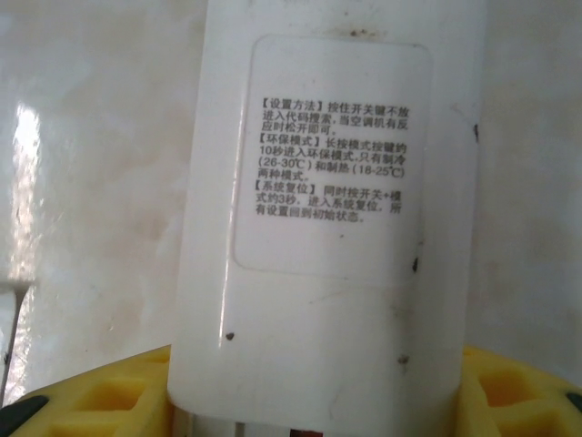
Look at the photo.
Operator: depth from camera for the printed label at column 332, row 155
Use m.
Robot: about 0.063 meters
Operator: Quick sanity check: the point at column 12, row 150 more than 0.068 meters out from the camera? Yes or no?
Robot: yes
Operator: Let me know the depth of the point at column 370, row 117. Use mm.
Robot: about 63 millimeters
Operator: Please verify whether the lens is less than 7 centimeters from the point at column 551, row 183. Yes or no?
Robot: no
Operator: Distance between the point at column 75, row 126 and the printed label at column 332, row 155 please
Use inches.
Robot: about 5.0 inches
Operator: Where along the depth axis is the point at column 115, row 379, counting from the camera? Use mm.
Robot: about 68 millimeters
